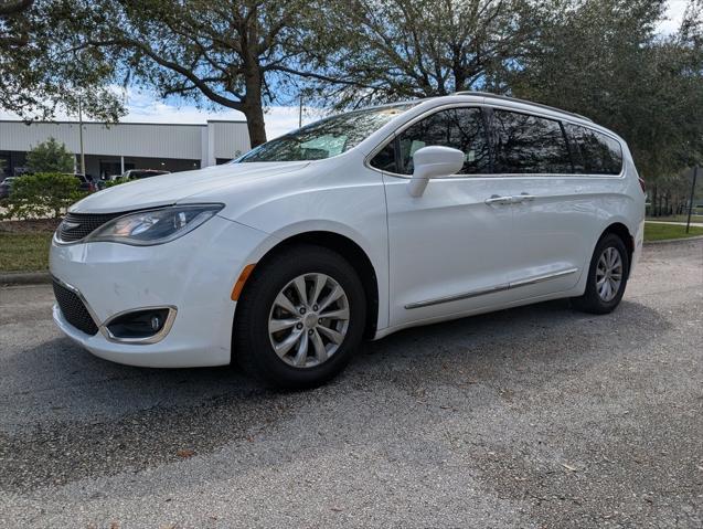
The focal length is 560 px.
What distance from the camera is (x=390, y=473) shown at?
2420 mm

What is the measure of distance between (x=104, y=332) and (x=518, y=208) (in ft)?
9.62

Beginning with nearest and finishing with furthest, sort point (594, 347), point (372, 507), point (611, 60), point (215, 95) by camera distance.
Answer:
point (372, 507)
point (594, 347)
point (611, 60)
point (215, 95)

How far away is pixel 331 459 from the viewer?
2.53m

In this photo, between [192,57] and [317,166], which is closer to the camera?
[317,166]

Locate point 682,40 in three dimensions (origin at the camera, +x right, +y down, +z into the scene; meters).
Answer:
(8.28, -5.60, 13.92)

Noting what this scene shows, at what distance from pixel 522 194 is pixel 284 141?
187 cm

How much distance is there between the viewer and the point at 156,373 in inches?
137

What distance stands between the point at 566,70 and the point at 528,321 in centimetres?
915

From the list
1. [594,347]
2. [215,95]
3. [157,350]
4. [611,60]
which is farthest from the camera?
[215,95]

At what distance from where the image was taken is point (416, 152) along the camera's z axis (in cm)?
344

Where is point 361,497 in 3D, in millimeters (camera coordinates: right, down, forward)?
(40, 937, 2240)

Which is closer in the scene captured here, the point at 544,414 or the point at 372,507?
the point at 372,507

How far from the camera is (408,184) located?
354 centimetres

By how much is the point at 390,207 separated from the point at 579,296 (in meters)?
2.62

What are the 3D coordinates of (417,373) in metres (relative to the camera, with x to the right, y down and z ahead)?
(0.43, 0.71, 3.61)

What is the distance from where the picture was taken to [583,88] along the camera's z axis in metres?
12.0

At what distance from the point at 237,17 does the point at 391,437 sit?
11.2m

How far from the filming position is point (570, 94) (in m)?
12.2

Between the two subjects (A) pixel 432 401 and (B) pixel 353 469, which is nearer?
(B) pixel 353 469

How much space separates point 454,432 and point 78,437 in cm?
183

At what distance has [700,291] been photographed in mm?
6902

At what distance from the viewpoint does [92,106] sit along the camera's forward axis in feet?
47.9
